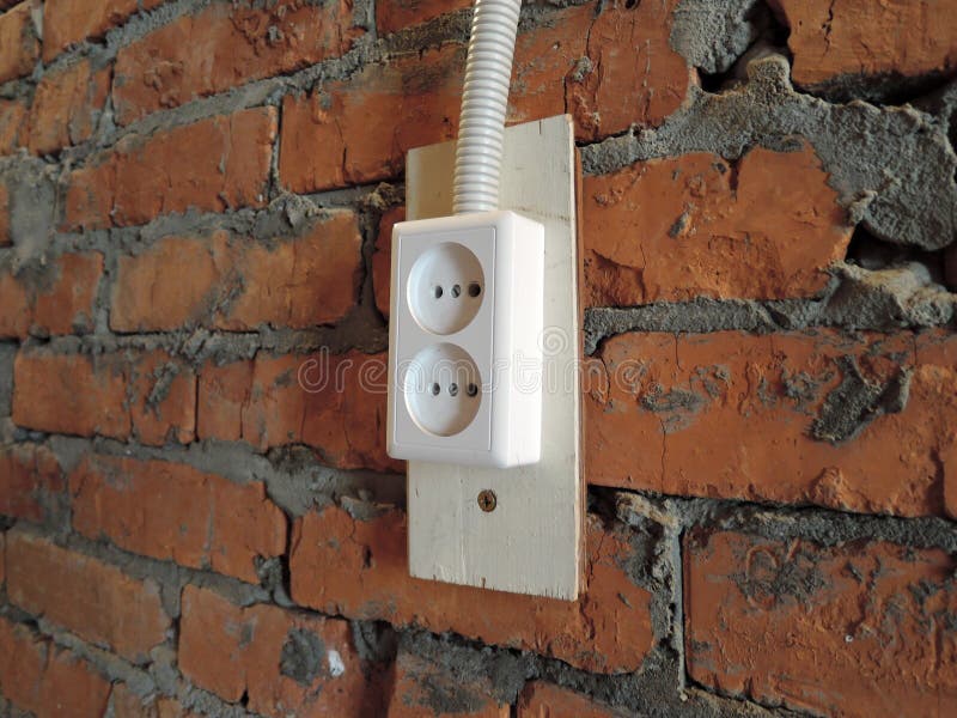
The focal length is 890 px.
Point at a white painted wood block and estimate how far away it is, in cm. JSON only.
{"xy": [538, 488], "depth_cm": 38.3}
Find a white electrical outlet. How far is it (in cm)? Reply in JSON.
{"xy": [465, 340], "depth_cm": 37.1}
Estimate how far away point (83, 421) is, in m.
0.59
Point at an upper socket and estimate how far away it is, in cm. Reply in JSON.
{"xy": [445, 288], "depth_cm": 38.4}
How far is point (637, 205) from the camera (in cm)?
38.8
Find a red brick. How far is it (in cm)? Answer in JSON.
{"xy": [474, 610], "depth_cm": 41.8}
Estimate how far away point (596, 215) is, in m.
0.40
